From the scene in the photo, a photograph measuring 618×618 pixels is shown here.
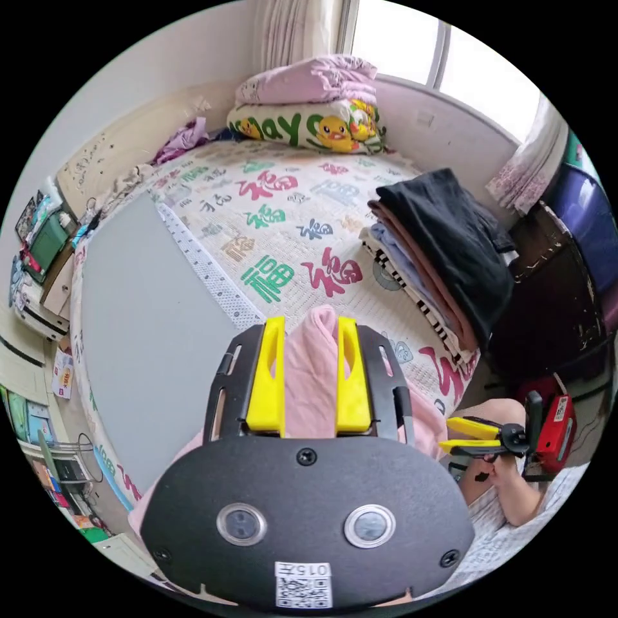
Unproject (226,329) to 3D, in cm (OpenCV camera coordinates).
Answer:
(-15.6, 2.9, 31.0)

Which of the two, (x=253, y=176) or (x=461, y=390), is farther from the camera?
(x=253, y=176)

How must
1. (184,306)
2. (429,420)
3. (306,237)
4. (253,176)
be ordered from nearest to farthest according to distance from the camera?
1. (429,420)
2. (184,306)
3. (306,237)
4. (253,176)

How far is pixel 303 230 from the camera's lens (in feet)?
1.409

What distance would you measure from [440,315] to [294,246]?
36.3cm

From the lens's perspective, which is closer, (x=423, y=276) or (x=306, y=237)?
(x=423, y=276)

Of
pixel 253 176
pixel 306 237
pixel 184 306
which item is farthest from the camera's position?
pixel 253 176

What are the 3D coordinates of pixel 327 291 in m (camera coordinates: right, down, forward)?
(0.031, -0.046, 0.358)

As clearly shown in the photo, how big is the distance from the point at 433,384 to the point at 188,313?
0.509 metres

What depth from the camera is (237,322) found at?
31.8 centimetres

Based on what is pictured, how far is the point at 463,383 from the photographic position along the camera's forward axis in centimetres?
29.7

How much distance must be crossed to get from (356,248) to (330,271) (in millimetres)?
101

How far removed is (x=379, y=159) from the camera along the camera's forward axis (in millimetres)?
765

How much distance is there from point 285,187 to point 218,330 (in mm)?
512

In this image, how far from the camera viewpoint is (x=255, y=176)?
56.6cm

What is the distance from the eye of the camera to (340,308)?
0.345 meters

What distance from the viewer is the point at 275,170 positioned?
0.587m

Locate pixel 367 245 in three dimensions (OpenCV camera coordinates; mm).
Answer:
(133, -165, 407)

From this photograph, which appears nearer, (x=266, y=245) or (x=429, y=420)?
(x=429, y=420)

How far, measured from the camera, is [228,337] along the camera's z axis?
0.303 m

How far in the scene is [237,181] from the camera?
1.797 ft

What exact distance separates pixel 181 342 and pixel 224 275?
166 millimetres

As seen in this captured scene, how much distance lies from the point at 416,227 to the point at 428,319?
0.197m
